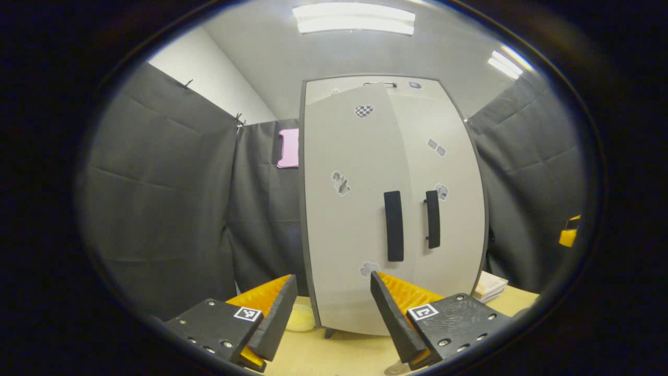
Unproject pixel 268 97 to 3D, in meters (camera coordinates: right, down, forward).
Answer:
(-1.070, -1.736, 2.199)

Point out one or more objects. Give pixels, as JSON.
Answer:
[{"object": "cabinet", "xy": [391, 209]}]

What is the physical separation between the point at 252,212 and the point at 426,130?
96.2 centimetres

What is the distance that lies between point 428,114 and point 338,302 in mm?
667

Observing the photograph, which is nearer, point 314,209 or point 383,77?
point 314,209

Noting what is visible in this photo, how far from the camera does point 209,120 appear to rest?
2.541ft

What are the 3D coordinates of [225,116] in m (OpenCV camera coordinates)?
(-0.813, -0.636, 0.939)

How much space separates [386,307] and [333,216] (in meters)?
0.31

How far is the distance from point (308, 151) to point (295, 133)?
2.418 ft

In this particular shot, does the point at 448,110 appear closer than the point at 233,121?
Yes

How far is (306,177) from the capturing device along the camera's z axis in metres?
0.43

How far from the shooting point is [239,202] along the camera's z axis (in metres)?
0.91

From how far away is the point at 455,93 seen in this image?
40.63 inches

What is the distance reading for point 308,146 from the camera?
44.9 cm

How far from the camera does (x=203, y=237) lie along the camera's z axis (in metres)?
0.66

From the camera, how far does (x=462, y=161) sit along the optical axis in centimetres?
36.6

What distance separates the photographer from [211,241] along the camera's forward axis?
27.36 inches

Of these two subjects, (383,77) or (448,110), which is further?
(383,77)
